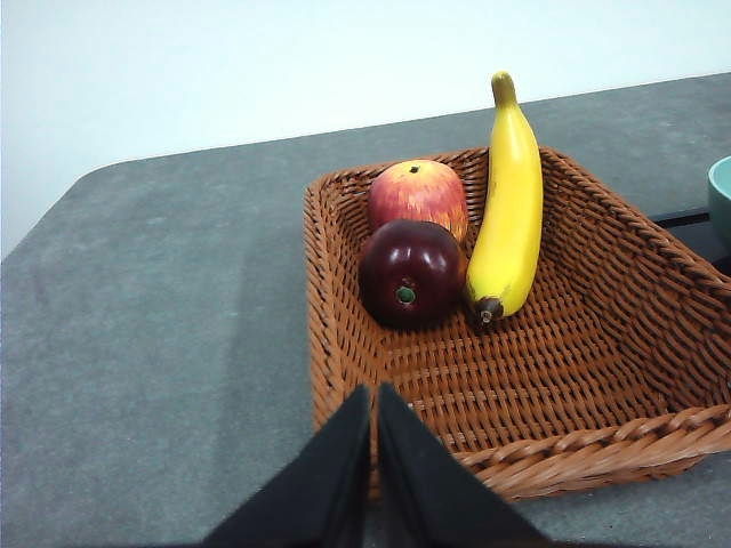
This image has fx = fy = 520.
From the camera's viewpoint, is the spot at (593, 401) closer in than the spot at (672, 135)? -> Yes
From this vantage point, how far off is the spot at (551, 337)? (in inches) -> 11.9
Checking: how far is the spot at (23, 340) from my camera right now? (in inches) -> 14.5
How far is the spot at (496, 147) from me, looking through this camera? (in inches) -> 14.9
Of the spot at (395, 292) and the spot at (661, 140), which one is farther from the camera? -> spot at (661, 140)
